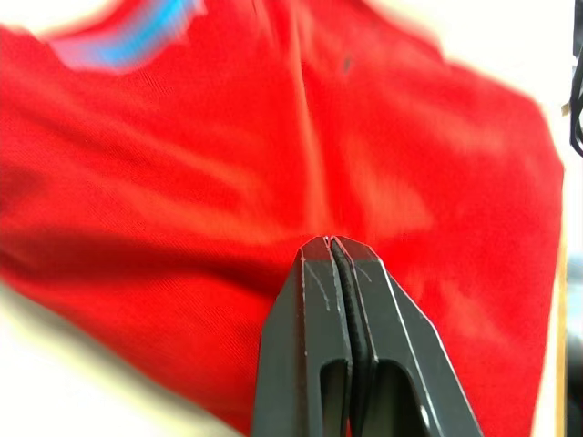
Operator: Depth to the spot at pixel (359, 317), please. Use mm.
Robot: 63 millimeters
Operator: i need the depth for the spot at pixel (162, 111)
Use mm.
Robot: 118 millimeters
Operator: Tell me the distance between the spot at pixel (120, 308) and the spot at pixel (253, 268). Use mm.
Robot: 35 millimeters
Operator: Depth reading at the spot at pixel (52, 176)? Use mm.
Robot: 96 millimeters
Operator: What is the direct line distance between the spot at pixel (342, 178) and the spot at pixel (52, 176)? Use mm.
Robot: 85 millimeters
Operator: How far from the camera would you say the spot at pixel (253, 268) is? Use mm.
Robot: 94 millimeters
Operator: From this vantage point, how far off is the spot at pixel (120, 308)? Use mm.
Robot: 90 millimeters
